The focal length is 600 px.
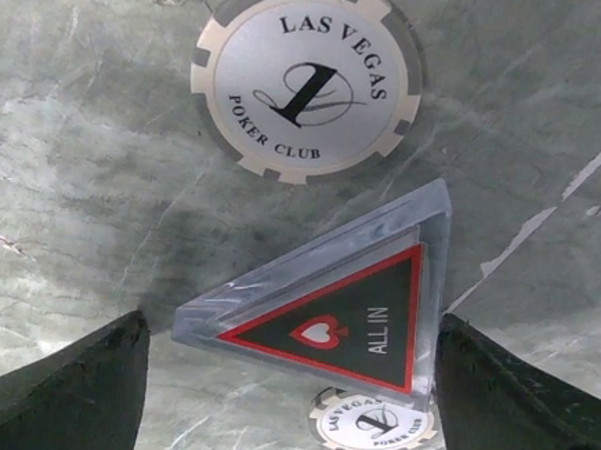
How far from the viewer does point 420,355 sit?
0.148 metres

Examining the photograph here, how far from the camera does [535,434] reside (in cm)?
7.7

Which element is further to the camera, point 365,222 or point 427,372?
point 427,372

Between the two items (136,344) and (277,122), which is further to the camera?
(136,344)

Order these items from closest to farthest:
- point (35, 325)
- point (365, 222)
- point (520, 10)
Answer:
point (520, 10), point (365, 222), point (35, 325)

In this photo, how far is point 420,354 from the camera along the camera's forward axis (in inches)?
5.82

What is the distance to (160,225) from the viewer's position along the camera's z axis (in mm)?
130

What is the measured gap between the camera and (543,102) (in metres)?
0.109

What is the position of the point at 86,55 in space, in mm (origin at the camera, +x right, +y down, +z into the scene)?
(-37, -29, 105)

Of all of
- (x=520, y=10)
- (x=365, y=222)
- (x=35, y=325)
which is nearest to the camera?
(x=520, y=10)

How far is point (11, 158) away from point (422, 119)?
3.15 inches

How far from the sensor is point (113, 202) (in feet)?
0.412

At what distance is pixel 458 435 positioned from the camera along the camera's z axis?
0.388 ft

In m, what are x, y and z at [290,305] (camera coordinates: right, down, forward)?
(-0.002, 0.018, 0.135)

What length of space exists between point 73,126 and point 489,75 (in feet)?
0.252

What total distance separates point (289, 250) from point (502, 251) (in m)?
0.048

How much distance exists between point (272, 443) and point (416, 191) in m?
0.108

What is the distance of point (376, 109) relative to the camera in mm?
109

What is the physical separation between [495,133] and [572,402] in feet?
0.168

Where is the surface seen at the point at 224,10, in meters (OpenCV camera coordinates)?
(-0.012, -0.034, 0.097)

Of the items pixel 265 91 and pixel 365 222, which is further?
pixel 365 222

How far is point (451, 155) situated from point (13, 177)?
0.088 meters

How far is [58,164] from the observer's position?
11.9 centimetres
